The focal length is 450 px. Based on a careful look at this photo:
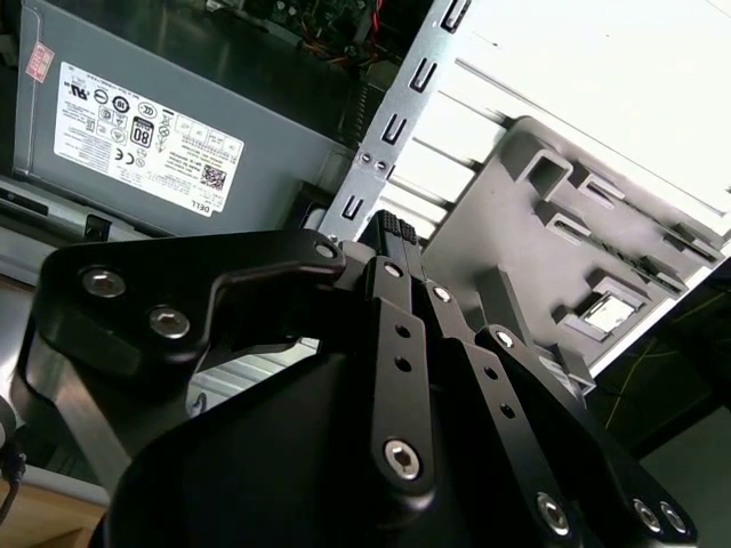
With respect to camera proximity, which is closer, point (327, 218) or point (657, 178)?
point (327, 218)

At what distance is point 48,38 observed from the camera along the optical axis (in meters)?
0.18

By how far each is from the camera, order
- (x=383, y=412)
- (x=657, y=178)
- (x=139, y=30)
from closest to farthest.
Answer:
1. (x=383, y=412)
2. (x=139, y=30)
3. (x=657, y=178)

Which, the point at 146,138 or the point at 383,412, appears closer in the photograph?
the point at 383,412

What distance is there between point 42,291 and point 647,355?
1824 millimetres

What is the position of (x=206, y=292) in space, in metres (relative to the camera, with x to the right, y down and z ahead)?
(-0.028, 0.004, 0.081)

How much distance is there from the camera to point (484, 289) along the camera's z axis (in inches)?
15.83

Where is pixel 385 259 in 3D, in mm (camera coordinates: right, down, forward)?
(6, -3, 121)

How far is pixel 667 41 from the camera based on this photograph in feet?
1.01

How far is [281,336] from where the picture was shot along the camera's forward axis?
0.352 ft

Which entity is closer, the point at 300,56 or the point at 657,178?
the point at 300,56

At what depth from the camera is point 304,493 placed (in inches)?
2.43

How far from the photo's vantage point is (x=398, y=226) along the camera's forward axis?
15.5cm

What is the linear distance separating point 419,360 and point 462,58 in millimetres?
291

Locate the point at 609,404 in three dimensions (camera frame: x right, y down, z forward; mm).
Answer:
(925, 502, 1688)

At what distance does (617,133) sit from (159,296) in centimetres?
36.8

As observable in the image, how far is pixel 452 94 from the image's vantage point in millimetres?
331

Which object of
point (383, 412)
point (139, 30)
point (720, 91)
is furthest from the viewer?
point (720, 91)

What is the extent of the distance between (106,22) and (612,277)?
0.40m

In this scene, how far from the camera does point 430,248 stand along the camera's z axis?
0.40 metres

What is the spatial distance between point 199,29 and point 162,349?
0.22 m

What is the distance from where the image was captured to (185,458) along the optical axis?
0.192 ft
